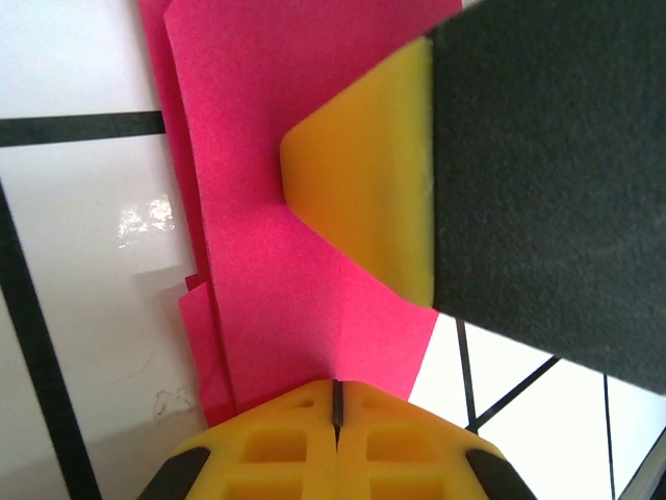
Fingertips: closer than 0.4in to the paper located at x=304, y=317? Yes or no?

no

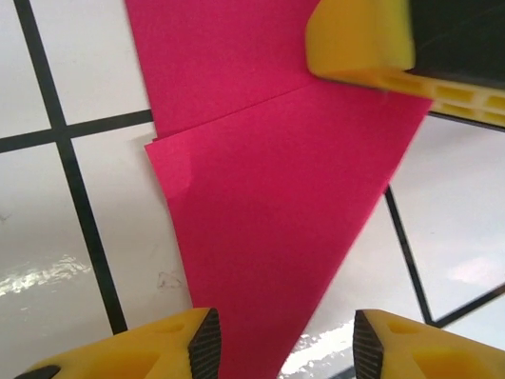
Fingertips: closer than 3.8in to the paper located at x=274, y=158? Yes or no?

yes

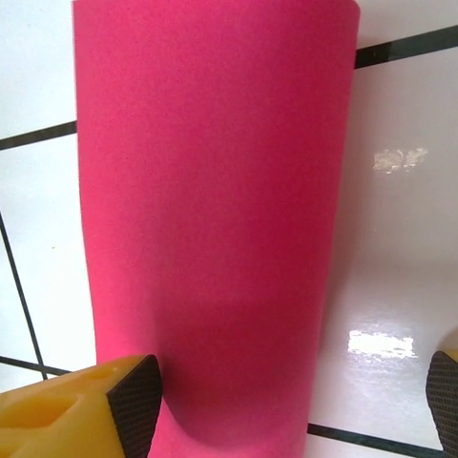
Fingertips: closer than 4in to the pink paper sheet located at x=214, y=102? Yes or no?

yes

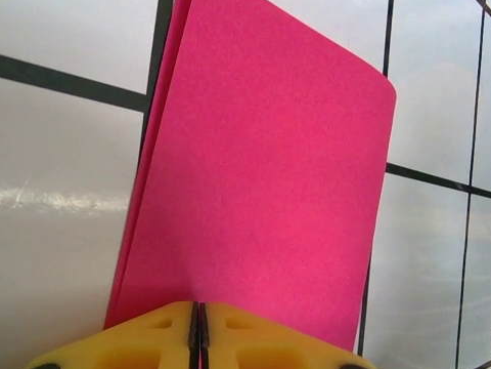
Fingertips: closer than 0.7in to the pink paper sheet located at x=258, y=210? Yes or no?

no

